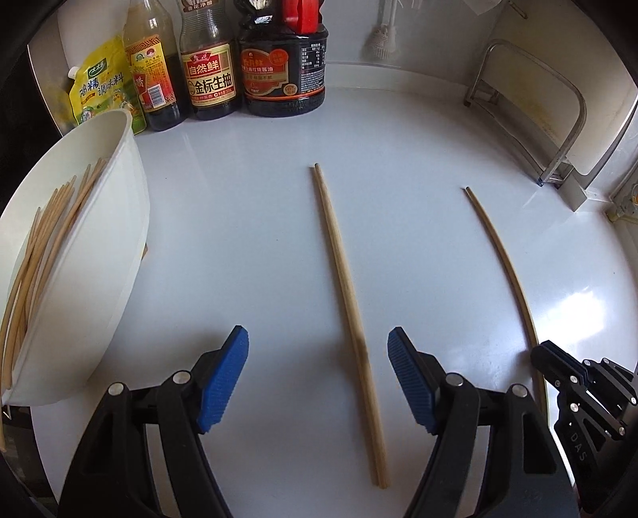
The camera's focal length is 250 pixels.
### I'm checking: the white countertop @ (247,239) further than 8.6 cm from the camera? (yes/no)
yes

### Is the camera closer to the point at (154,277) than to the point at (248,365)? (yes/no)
no

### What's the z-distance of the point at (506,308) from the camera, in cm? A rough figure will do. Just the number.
15

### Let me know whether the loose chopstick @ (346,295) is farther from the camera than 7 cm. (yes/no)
yes

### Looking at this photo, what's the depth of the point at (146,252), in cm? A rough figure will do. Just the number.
16

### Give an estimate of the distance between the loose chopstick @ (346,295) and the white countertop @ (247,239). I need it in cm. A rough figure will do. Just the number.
8

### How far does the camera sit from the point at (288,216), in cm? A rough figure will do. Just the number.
17

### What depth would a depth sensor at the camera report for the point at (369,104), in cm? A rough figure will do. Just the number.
27

